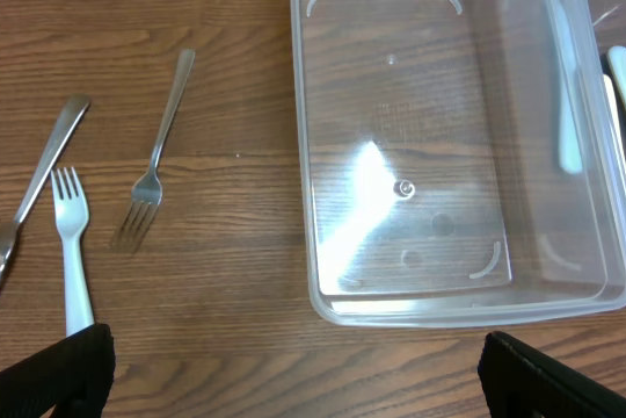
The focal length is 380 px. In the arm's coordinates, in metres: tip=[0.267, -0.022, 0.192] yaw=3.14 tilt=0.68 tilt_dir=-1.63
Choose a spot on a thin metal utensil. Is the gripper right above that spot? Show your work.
Thin metal utensil: at (147, 187)
Spot straight below the gripper: (285, 310)
Offset right in the image ≈ -0.113 m
Offset up in the image ≈ 0.096 m
Image right, in the arm's axes = (cos(yaw), sin(yaw)) = (cos(3.14), sin(3.14)) = (-1.000, 0.002)
Image up, in the arm's axes = (-sin(yaw), cos(yaw)) = (-0.002, -1.000)
Move = offset right * image right + offset up * image up = -0.113 * (-1.000, 0.002) + 0.096 * (-0.002, -1.000) = (0.113, -0.096) m
Target = tip + move = (0.267, -0.022) + (0.113, -0.096) = (0.380, -0.118) m
Distance to move = sqrt(0.113^2 + (-0.096)^2) = 0.148 m
Lined up (within 0.02 m)? 0.148 >= 0.02, so no
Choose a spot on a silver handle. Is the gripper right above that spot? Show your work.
Silver handle: at (78, 103)
Spot straight below the gripper: (285, 310)
Offset right in the image ≈ -0.177 m
Offset up in the image ≈ 0.168 m
Image right, in the arm's axes = (cos(yaw), sin(yaw)) = (cos(3.14), sin(3.14)) = (-1.000, 0.002)
Image up, in the arm's axes = (-sin(yaw), cos(yaw)) = (-0.002, -1.000)
Move = offset right * image right + offset up * image up = -0.177 * (-1.000, 0.002) + 0.168 * (-0.002, -1.000) = (0.177, -0.168) m
Target = tip + move = (0.267, -0.022) + (0.177, -0.168) = (0.444, -0.190) m
Distance to move = sqrt(0.177^2 + (-0.168)^2) = 0.244 m
Lined up (within 0.02 m)? 0.244 >= 0.02, so no
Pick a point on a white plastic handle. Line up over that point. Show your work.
White plastic handle: at (80, 318)
Spot straight below the gripper: (285, 310)
Offset right in the image ≈ -0.153 m
Offset up in the image ≈ -0.007 m
Image right, in the arm's axes = (cos(yaw), sin(yaw)) = (cos(3.14), sin(3.14)) = (-1.000, 0.002)
Image up, in the arm's axes = (-sin(yaw), cos(yaw)) = (-0.002, -1.000)
Move = offset right * image right + offset up * image up = -0.153 * (-1.000, 0.002) + (-0.007) * (-0.002, -1.000) = (0.153, 0.007) m
Target = tip + move = (0.267, -0.022) + (0.153, 0.007) = (0.420, -0.015) m
Distance to move = sqrt(0.153^2 + 0.007^2) = 0.153 m
Already lined up (within 0.02 m)? 0.153 >= 0.02, so no
